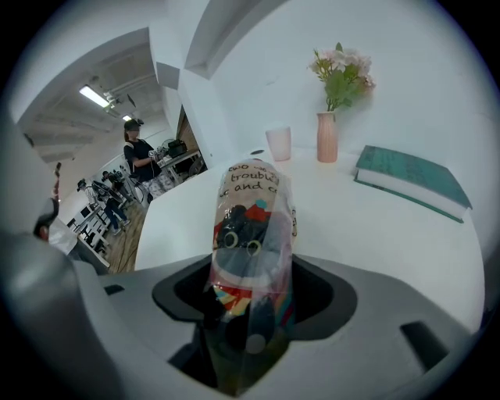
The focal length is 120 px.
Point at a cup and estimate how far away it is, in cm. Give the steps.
Pixel: (279, 144)
Edge pixels: (268, 146), (291, 142)
Span in pixels = √((291 − 268)² + (146 − 142)²) = 23 px
Actual span ≈ 6.9 cm
Distance = focal length × actual span ÷ span in pixels = 120 × 6.9 ÷ 23 = 36.0 cm
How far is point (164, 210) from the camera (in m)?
0.298
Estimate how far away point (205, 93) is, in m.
0.662
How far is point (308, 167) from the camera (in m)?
0.285
